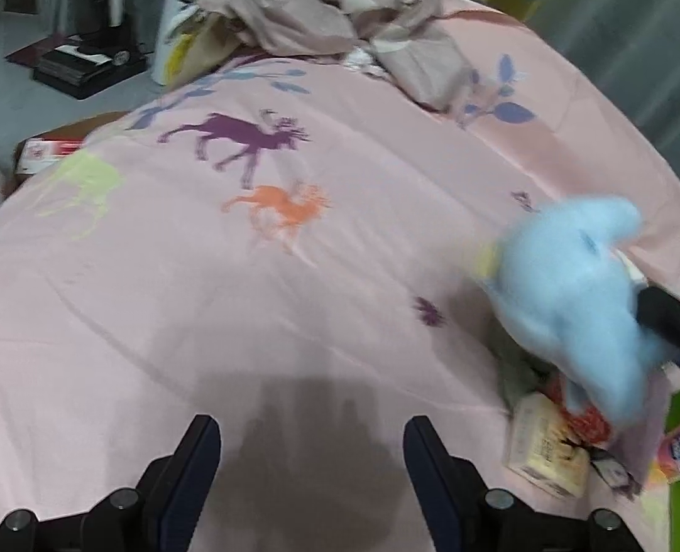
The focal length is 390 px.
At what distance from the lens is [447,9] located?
1.532 ft

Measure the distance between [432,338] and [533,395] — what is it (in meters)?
0.08

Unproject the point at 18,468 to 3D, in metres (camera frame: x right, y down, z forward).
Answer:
(-0.136, 0.076, 0.105)

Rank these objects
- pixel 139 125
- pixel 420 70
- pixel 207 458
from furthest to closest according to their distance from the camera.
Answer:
pixel 420 70 → pixel 139 125 → pixel 207 458

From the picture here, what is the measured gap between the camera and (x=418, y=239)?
30.4cm

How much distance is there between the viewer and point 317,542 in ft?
0.47

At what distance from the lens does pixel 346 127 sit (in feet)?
1.18

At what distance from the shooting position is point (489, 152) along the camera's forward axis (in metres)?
0.51

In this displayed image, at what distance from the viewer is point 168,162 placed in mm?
241

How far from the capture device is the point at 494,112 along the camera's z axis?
53.8cm

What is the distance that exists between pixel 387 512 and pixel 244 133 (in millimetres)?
282

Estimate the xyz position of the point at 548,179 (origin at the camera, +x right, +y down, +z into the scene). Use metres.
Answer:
(0.343, -0.169, 0.559)

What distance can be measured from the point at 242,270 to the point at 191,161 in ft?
0.32

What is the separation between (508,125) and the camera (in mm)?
541

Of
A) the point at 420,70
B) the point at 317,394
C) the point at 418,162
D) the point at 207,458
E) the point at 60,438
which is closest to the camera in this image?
the point at 207,458

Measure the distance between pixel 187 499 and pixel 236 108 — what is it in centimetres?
31.1

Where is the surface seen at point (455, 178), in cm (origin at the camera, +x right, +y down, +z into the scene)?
(12.5, -10.8, 39.7)

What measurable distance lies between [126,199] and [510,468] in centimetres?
30.0

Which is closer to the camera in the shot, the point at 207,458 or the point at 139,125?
the point at 207,458

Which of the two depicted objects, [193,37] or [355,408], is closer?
[355,408]

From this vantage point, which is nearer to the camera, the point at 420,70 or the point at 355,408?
the point at 355,408

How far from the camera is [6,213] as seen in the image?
176 mm

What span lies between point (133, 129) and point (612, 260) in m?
0.32
